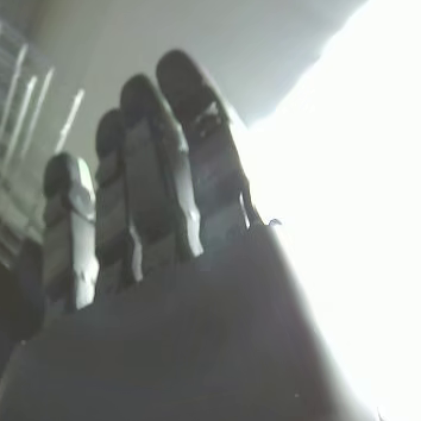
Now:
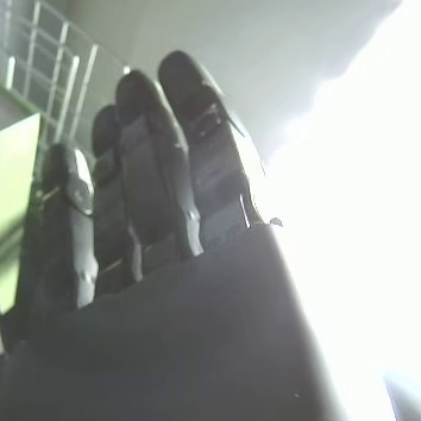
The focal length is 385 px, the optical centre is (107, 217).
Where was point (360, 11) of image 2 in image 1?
[289, 59]
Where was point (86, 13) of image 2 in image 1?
[46, 36]
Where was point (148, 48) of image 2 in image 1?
[102, 75]
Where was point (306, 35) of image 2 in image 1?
[243, 76]
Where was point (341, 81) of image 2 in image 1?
[272, 119]
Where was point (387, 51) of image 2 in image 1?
[310, 96]
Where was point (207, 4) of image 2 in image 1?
[158, 40]
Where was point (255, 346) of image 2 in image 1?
on the gripper
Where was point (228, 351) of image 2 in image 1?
on the gripper
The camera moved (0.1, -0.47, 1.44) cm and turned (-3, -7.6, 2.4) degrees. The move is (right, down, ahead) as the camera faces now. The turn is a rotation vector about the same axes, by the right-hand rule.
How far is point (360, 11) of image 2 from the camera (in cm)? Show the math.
Same point in image 1: (289, 59)
Lens distortion: small
Corrected for the turn = (289, 59) rotated by (3, 7.6, -2.4) degrees = (354, 12)
Shift in x = 354 - 360 = -6 px, too small to triangulate
Depth by eye ~ 32.0 cm
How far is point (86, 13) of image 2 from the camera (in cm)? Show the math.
Same point in image 1: (46, 36)
Lens distortion: small
Corrected for the turn = (46, 36) rotated by (3, 7.6, -2.4) degrees = (89, 15)
Shift in x = 89 - 86 = 3 px, too small to triangulate
Depth by eye ~ 43.7 cm
